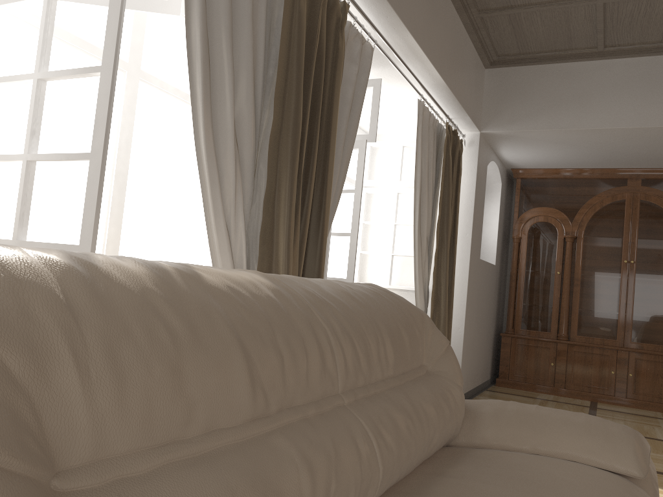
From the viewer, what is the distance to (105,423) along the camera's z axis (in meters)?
0.62

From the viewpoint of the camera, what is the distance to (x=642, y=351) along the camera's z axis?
5418 mm

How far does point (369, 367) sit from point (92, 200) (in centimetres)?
99

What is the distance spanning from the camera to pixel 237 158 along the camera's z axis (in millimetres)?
2060

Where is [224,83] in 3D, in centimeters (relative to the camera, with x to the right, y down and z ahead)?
(-37, -57, 197)

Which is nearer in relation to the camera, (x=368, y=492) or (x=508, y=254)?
(x=368, y=492)

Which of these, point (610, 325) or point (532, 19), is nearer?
point (532, 19)

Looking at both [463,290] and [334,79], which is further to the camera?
[463,290]

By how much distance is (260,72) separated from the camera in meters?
2.17

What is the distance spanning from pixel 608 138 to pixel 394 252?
2006mm

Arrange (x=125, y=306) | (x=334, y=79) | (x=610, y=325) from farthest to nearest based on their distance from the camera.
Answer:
1. (x=610, y=325)
2. (x=334, y=79)
3. (x=125, y=306)

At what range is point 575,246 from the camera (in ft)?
19.3

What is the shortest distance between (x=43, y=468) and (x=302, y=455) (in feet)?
1.38

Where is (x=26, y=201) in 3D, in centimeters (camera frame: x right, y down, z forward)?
(-99, -15, 187)

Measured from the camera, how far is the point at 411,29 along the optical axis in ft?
10.4

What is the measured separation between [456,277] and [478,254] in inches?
15.7

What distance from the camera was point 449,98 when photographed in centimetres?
413

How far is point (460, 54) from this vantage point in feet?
13.6

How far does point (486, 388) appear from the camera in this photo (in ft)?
18.7

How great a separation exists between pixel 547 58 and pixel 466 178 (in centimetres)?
114

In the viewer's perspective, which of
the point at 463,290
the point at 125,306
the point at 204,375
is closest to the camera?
the point at 125,306

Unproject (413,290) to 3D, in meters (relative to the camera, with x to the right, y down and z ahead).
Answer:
(0.70, 0.36, 4.93)

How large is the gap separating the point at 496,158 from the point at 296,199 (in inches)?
151
